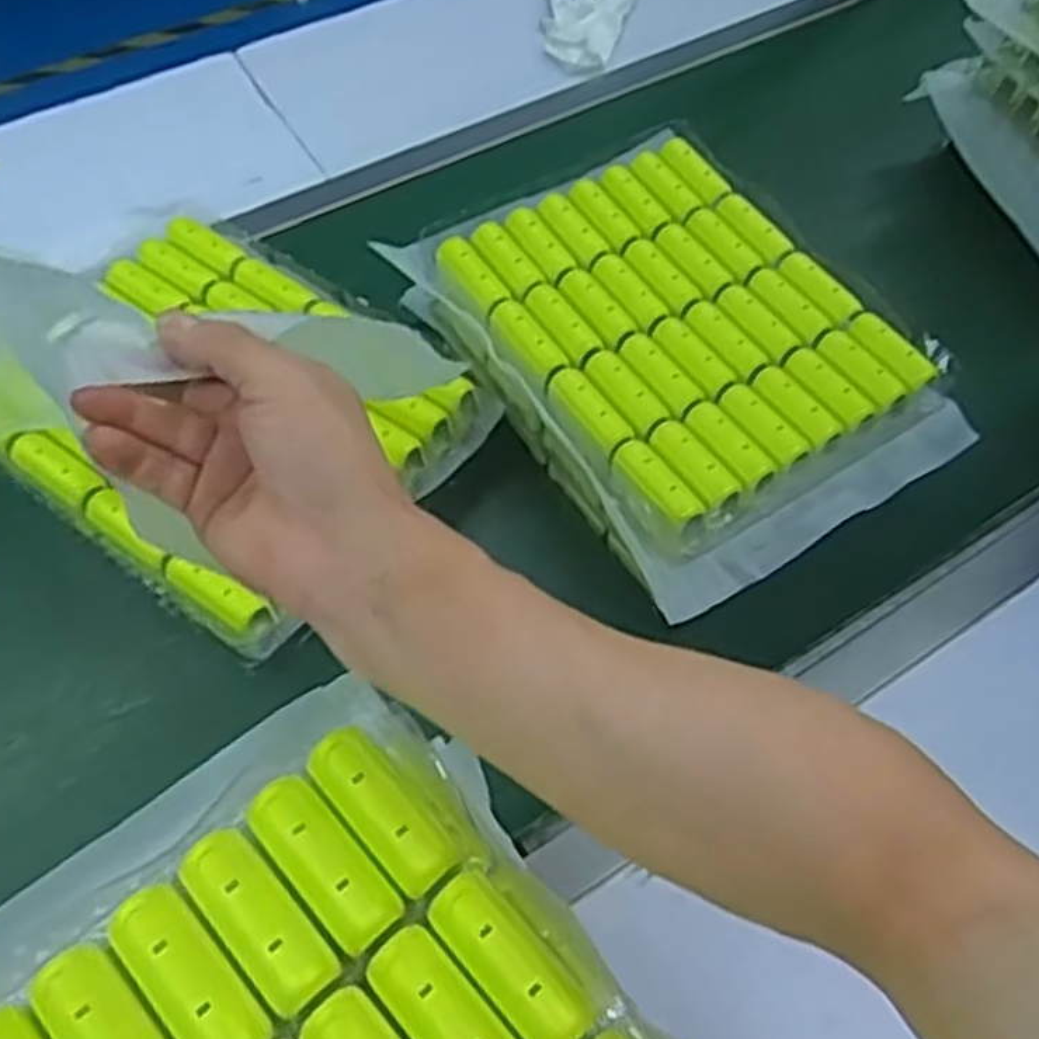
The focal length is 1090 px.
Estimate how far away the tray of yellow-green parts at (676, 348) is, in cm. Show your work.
Edges: (373, 245), (975, 442)
Actual span ≈ 50.1 cm
Apparent span = √((975 - 373)² + (442 - 245)²) = 633 px
Distance = focal length × actual span / apparent span = 1090 × 50.1 / 633 = 86.3 cm
